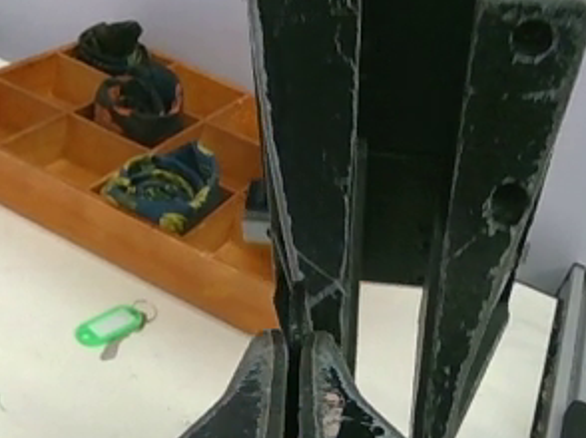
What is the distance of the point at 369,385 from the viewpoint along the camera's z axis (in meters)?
0.55

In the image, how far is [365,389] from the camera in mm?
542

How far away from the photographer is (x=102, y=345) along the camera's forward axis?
0.52 m

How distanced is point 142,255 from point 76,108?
177 mm

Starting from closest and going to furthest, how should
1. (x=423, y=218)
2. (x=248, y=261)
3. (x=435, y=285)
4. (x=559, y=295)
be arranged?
(x=435, y=285) < (x=423, y=218) < (x=248, y=261) < (x=559, y=295)

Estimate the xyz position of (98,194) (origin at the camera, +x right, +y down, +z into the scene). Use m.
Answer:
(-0.143, -0.018, 0.578)

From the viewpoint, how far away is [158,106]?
677 millimetres

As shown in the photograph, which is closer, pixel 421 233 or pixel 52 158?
pixel 421 233

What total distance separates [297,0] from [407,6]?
24 mm

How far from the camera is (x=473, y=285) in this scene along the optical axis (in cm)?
15.9

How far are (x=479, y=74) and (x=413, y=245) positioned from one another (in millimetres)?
62

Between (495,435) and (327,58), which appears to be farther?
(495,435)

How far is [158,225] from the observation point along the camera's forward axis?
559 millimetres

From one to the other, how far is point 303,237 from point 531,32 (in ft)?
0.20

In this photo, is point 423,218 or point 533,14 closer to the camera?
point 533,14

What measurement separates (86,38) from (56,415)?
0.42 metres

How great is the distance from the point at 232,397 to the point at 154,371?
416 mm

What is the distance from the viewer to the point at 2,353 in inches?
19.28

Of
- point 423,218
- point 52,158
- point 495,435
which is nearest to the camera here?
point 423,218

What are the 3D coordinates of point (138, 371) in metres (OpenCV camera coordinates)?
(-0.101, 0.100, 0.506)

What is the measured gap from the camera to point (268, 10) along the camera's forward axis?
14.6 cm

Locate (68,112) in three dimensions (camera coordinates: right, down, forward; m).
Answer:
(-0.189, -0.089, 0.661)

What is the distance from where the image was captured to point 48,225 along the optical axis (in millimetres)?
599
